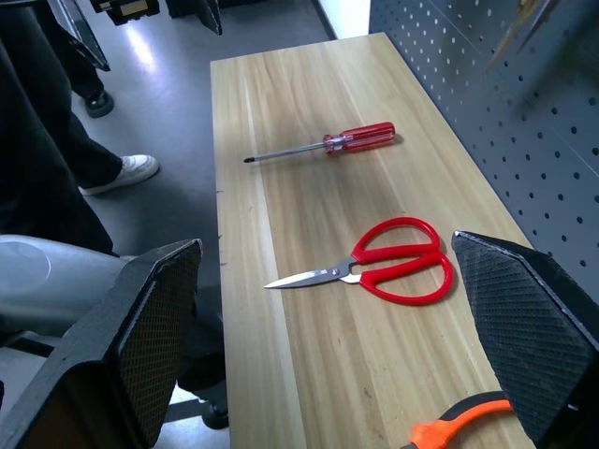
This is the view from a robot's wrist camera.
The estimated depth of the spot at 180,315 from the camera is 8.5cm.
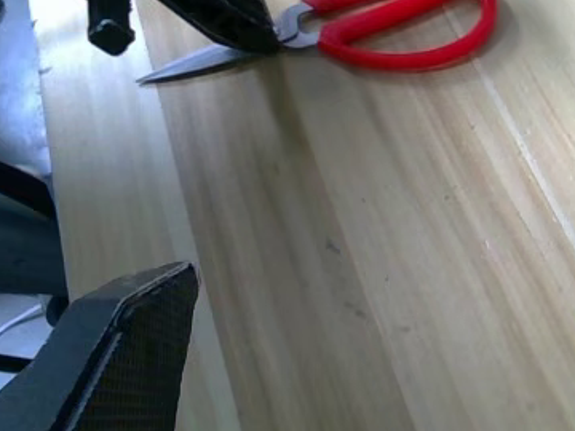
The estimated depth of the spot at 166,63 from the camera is 30.6cm.
